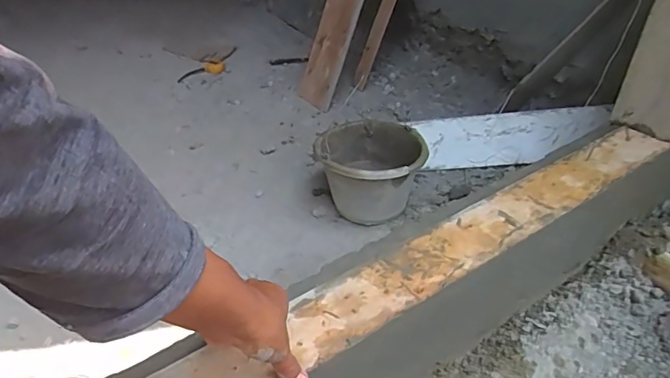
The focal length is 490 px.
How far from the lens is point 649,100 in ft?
2.796

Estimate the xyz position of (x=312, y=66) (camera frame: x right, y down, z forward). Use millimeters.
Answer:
(-71, -383, 1530)

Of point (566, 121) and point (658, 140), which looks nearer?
point (658, 140)

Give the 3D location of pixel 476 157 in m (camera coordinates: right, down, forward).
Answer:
(0.337, -0.076, 1.161)

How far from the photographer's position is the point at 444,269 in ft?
2.006

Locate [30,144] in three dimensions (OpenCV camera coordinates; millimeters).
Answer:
(-149, -22, 238)

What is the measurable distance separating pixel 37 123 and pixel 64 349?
0.720m

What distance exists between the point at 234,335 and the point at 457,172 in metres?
0.848

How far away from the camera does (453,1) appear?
1457mm

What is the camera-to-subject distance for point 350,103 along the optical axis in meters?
1.496

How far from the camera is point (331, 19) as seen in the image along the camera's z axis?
1503 millimetres

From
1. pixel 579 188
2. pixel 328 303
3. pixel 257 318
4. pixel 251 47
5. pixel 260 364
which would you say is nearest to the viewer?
pixel 257 318

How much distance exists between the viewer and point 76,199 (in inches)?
10.46

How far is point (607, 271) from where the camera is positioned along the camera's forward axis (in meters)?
0.864

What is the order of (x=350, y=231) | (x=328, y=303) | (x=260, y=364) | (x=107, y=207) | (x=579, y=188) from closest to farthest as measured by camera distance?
1. (x=107, y=207)
2. (x=260, y=364)
3. (x=328, y=303)
4. (x=579, y=188)
5. (x=350, y=231)

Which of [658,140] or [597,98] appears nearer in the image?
[658,140]

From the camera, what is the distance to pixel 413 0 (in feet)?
5.297

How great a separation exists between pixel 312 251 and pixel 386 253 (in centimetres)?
36.4

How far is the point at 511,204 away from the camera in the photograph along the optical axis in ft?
2.340

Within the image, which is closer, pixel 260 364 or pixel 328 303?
pixel 260 364

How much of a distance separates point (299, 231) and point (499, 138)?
1.709ft

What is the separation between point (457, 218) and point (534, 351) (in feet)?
0.879

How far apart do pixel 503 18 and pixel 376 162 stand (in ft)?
1.962
